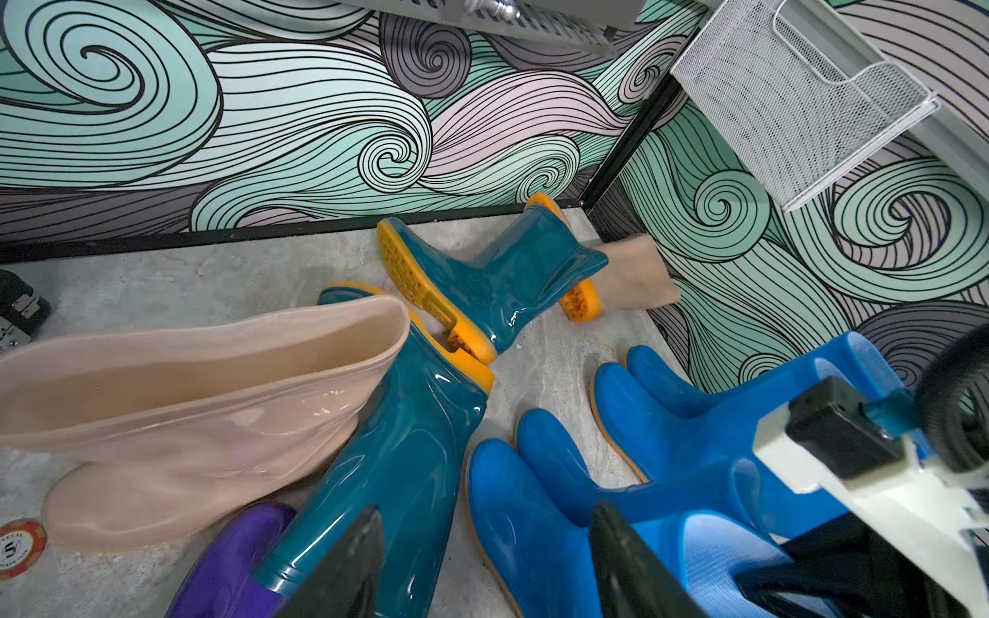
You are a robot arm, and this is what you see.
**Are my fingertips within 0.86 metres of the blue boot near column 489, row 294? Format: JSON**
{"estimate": true}

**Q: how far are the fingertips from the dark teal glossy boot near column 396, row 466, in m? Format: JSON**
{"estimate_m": 0.286}

